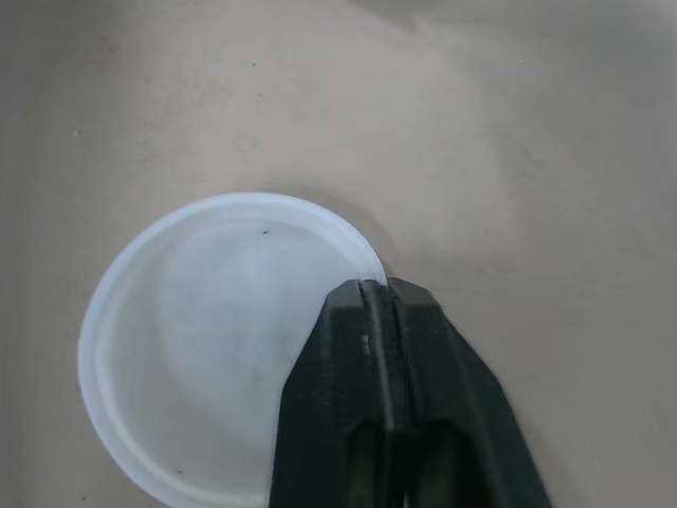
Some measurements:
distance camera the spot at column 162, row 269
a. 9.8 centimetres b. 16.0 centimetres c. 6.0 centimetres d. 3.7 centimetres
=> a
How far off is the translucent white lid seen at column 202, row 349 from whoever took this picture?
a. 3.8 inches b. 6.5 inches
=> a
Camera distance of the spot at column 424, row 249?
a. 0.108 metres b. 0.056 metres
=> a
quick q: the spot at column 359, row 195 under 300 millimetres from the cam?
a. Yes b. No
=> a
